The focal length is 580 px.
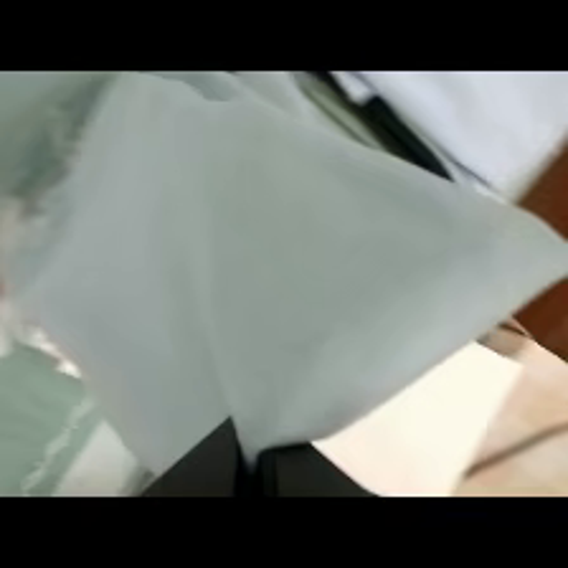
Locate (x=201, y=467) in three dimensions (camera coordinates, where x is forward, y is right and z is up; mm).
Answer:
(146, -11, -38)

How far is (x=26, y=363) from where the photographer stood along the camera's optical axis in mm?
453

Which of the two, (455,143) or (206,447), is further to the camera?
(455,143)

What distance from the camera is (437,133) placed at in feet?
1.479

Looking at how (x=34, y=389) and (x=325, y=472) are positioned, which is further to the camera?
(x=34, y=389)

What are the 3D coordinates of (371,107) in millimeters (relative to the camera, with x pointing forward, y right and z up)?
(441, 95, 158)

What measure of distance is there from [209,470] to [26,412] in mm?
359

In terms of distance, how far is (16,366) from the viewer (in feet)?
1.481

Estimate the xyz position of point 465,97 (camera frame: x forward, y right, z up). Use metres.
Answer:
(0.448, 0.168, 0.167)

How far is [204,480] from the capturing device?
0.138m

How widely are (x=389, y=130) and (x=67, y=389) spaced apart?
32.3cm

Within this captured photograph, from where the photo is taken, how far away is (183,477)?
0.458 feet

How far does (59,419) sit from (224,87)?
287mm

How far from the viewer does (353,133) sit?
0.443m

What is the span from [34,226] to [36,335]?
3.34 inches

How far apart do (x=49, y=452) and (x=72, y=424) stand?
31 mm

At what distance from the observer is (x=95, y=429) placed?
0.475 metres

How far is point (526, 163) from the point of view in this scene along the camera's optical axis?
465 millimetres

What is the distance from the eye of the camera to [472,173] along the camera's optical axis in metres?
0.461
